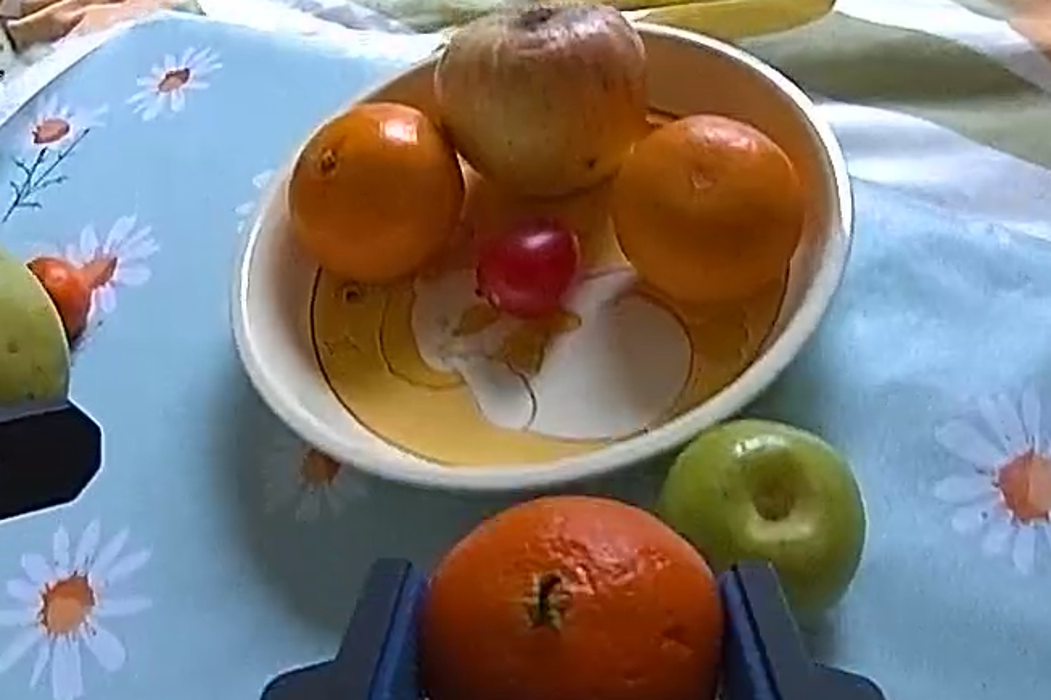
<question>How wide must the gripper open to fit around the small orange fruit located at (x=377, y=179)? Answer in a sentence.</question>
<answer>A grasp on the small orange fruit located at (x=377, y=179) requires a jaw opening of about 0.058 m.</answer>
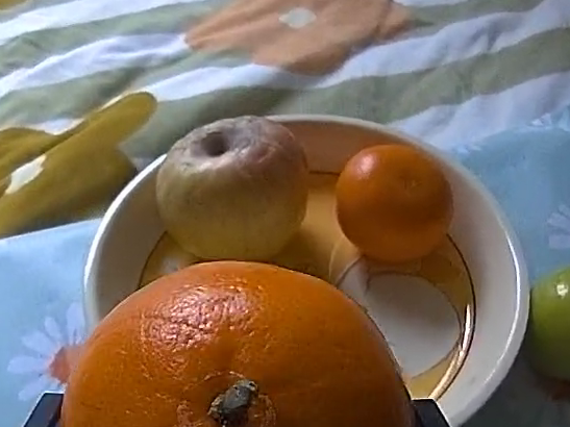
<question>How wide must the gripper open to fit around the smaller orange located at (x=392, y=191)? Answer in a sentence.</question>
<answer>A grasp on the smaller orange located at (x=392, y=191) requires a jaw opening of about 0.055 m.</answer>
